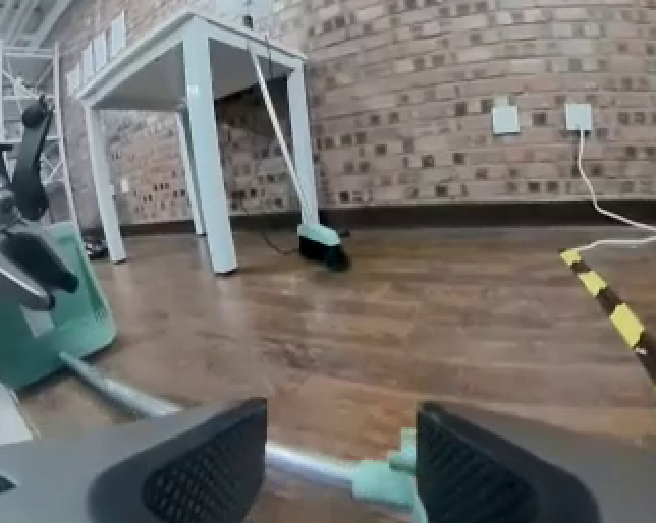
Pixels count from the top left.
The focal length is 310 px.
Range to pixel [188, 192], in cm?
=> Roughly 162cm from the viewpoint.
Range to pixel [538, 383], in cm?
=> Roughly 27cm from the viewpoint.
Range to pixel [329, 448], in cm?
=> Roughly 25cm from the viewpoint.
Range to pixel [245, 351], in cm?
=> Roughly 43cm from the viewpoint.
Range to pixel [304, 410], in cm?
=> Roughly 30cm from the viewpoint.
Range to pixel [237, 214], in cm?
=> Roughly 149cm from the viewpoint.
